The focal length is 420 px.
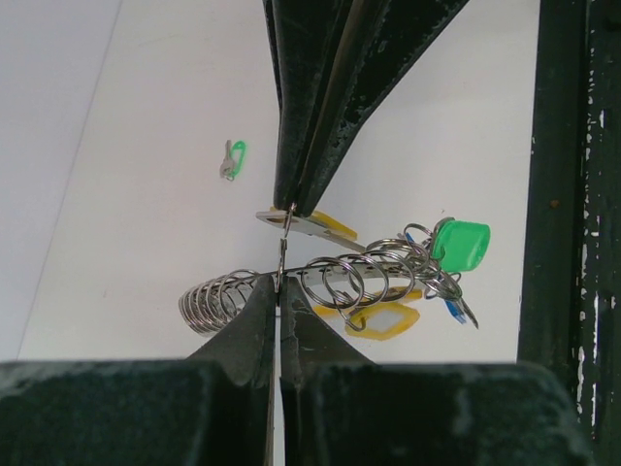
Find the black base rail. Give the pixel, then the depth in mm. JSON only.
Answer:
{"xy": [608, 195], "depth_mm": 341}

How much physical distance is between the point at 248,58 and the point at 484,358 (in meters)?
0.469

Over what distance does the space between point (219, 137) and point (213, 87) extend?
0.281 feet

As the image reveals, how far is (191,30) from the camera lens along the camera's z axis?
2.134 feet

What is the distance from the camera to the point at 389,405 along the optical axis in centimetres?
3.2

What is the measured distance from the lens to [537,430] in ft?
0.103

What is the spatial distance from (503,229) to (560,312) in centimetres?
7.9

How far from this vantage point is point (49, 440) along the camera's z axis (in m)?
0.029

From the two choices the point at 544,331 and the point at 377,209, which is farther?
the point at 377,209

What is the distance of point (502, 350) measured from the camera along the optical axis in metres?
0.349

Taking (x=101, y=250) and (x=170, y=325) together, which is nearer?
(x=170, y=325)

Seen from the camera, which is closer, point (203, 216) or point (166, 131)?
point (203, 216)

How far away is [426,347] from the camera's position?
1.229ft

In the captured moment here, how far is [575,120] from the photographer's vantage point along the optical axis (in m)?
0.379

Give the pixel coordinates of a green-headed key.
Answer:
(460, 244)

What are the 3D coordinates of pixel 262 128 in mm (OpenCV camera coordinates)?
(-62, -132, 528)

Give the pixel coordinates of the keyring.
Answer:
(355, 278)

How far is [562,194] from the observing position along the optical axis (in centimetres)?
36.6

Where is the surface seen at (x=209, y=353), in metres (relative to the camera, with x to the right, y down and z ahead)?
(-0.020, 0.023, 0.080)

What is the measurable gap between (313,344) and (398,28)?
66mm
